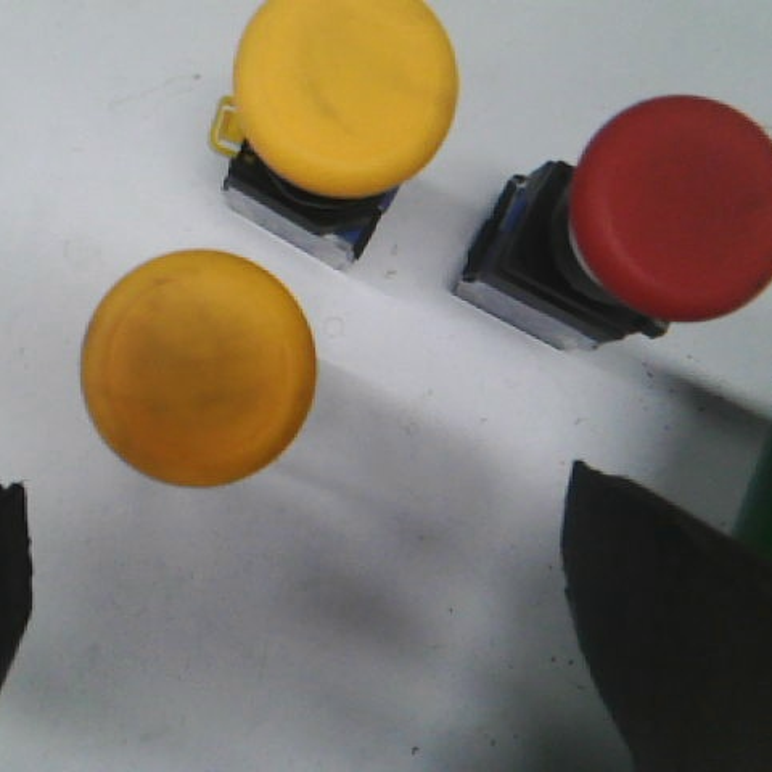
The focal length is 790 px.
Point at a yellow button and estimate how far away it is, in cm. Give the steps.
Location: (200, 353)
Opposite edges: (198, 251), (198, 484)
Span in pixels = 484 - 251 = 233 px
Physical span ≈ 3.8 cm
Distance = focal length · physical span / span in pixels = 790 · 3.8 / 233 = 12.9 cm
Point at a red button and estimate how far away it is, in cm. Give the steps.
Location: (682, 193)
Opposite edges: (603, 128), (762, 287)
Span in pixels = √((762 - 603)² + (287 - 128)²) = 225 px
Physical span ≈ 3.8 cm
Distance = focal length · physical span / span in pixels = 790 · 3.8 / 225 = 13.3 cm
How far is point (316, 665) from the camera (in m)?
0.197
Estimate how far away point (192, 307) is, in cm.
12.8
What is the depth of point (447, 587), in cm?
20.1
